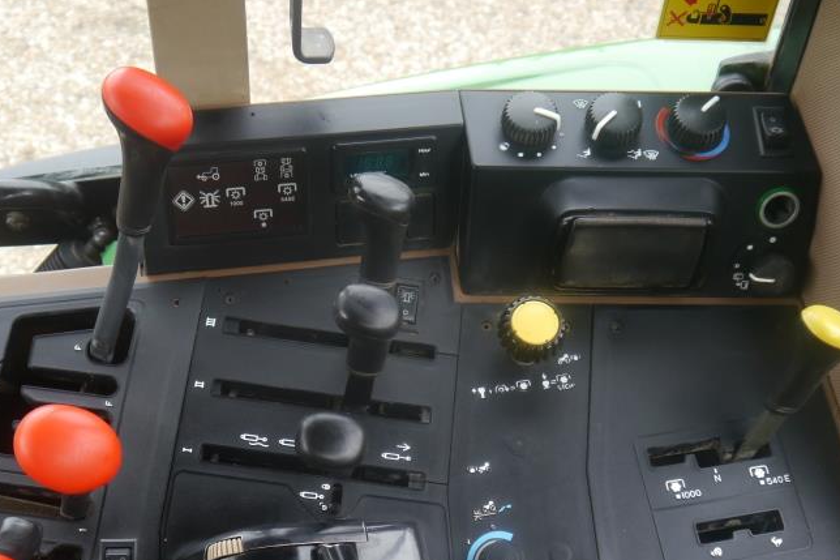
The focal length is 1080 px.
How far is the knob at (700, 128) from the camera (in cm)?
74.7
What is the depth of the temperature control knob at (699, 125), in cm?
74.7
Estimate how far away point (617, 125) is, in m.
0.74
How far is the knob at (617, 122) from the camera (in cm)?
74.6
